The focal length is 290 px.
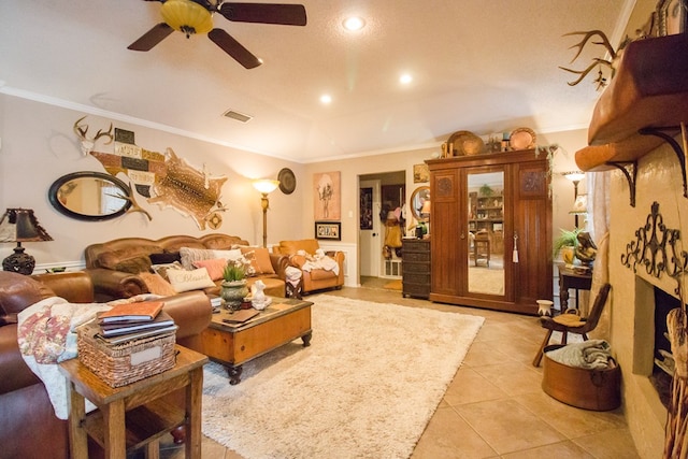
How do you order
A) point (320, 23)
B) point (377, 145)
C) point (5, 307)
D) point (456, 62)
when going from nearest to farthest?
point (5, 307), point (320, 23), point (456, 62), point (377, 145)

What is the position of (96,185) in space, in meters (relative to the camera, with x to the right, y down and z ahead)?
(-2.86, -0.51, 3.40)

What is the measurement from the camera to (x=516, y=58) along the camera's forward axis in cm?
288

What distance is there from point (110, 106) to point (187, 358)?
11.9ft

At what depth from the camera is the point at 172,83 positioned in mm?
3299

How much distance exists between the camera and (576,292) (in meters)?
3.52

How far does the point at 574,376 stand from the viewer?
1.95m

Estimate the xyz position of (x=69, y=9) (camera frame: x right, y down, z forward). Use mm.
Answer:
(-2087, -1675, 2238)

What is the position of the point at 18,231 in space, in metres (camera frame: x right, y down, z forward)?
(-2.85, 0.02, 2.58)

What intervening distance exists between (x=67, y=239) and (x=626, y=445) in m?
4.93

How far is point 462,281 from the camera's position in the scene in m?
4.27

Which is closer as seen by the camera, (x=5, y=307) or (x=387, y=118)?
(x=5, y=307)

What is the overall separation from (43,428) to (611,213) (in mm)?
3446

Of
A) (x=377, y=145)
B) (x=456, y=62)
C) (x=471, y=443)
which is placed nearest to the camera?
(x=471, y=443)

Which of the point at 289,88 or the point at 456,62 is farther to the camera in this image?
the point at 289,88

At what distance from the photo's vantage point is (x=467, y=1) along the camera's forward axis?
2.16 m

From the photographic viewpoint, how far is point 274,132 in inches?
191

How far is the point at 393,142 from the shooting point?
5184mm

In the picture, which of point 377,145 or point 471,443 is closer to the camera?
point 471,443

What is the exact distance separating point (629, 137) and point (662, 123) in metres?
0.29

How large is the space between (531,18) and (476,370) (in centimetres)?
286

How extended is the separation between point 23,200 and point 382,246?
5663 mm

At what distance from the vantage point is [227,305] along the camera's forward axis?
8.48 feet
